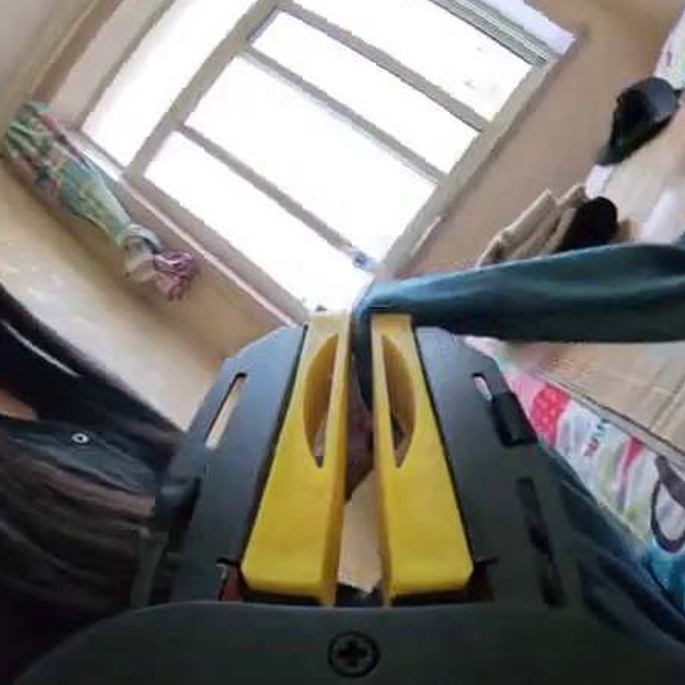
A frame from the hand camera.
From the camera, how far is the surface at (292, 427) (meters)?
0.08
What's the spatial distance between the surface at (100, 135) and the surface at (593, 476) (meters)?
2.63
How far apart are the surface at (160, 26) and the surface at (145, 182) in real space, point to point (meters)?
0.94
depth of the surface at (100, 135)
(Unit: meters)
2.02
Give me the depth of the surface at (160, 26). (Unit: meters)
1.89
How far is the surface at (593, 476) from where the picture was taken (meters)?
0.41
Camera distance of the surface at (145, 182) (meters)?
1.95
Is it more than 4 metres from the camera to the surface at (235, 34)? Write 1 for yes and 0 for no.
0
